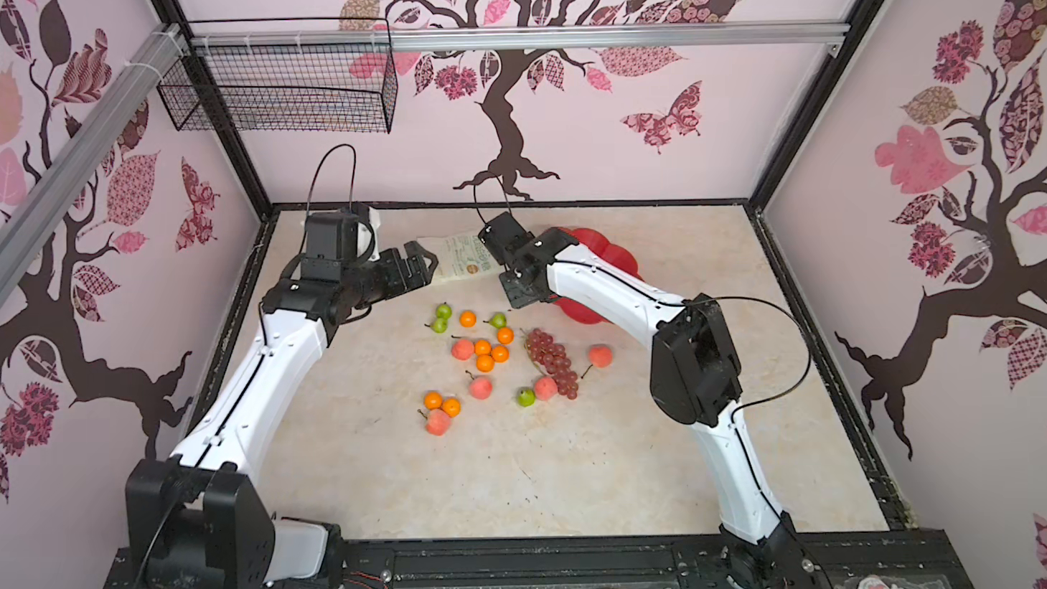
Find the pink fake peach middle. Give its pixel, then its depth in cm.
(480, 387), 90.6 cm
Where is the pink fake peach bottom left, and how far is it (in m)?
(438, 422), 0.867 m
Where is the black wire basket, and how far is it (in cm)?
(206, 95), 97.5 cm
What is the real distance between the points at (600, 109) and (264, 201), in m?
0.793
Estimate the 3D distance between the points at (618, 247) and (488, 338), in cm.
34.4
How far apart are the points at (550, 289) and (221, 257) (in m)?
0.740
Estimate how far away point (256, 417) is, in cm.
45.8
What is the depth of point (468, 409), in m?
0.922
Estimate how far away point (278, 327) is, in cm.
53.6
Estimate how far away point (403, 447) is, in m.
0.886
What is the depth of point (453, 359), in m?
0.971
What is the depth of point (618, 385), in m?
0.950
